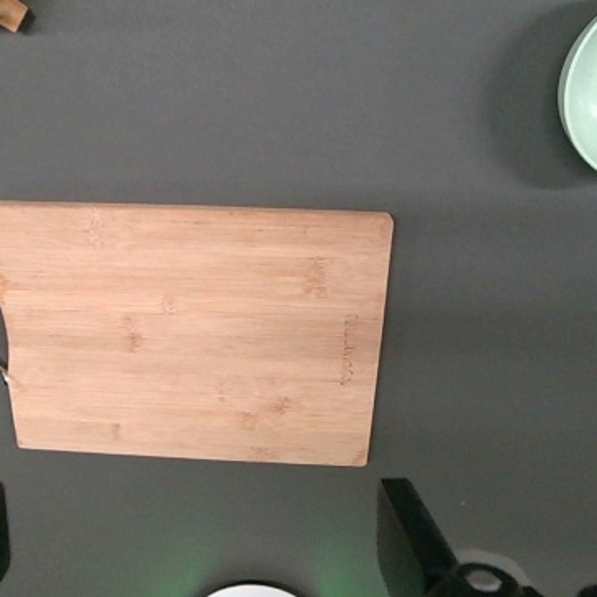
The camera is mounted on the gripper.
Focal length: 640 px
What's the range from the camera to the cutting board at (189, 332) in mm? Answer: 548
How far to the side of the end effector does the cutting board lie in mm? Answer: 29 left
